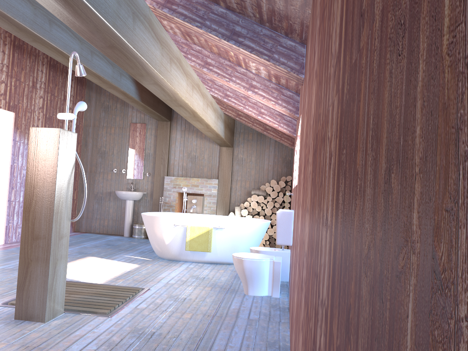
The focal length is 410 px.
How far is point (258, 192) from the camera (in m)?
7.93
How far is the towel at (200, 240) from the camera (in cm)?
570.3
